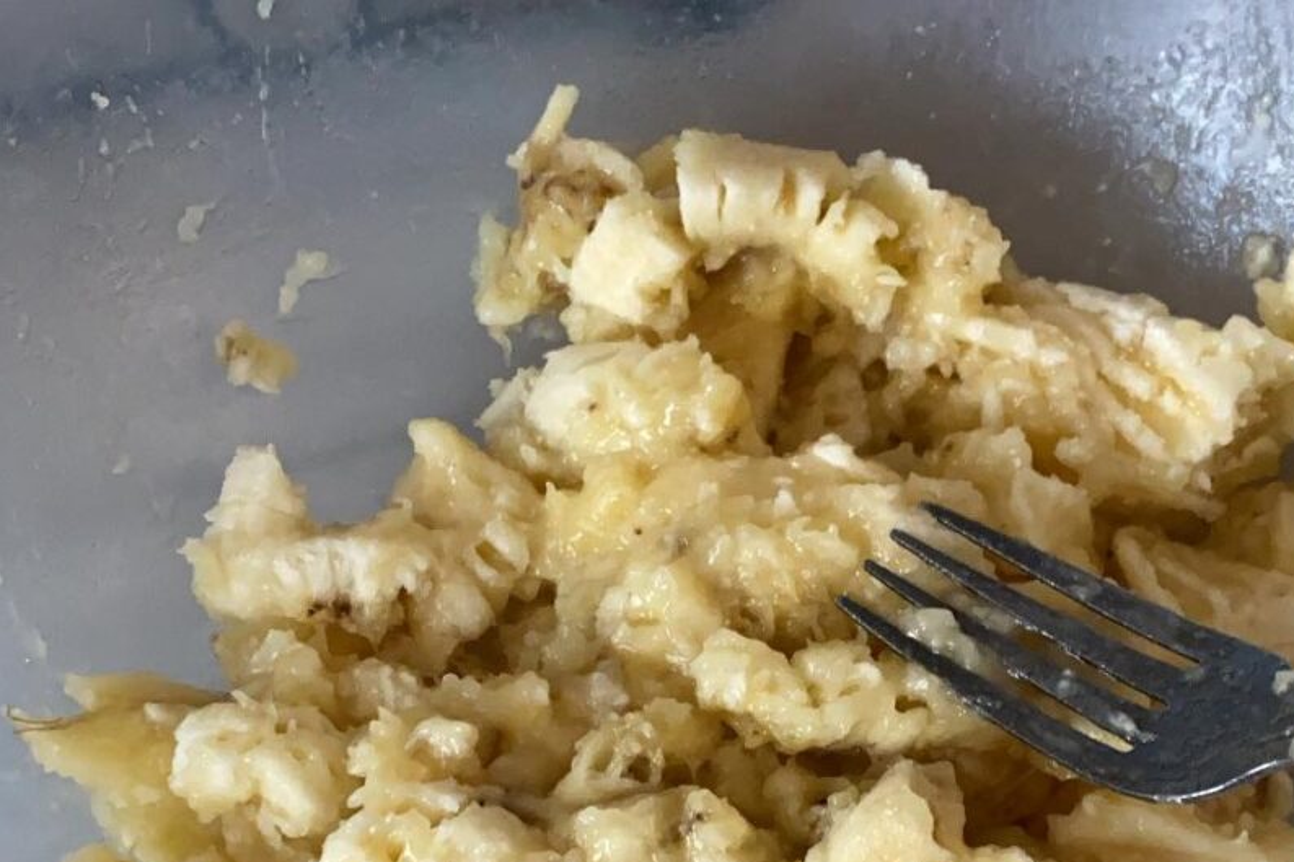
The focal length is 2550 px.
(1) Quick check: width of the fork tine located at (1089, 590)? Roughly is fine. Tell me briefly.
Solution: 4 mm or so.
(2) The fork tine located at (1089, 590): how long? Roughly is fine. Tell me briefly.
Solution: It's about 46 mm long.
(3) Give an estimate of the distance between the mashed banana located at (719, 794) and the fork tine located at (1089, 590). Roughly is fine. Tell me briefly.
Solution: About 57 mm apart.
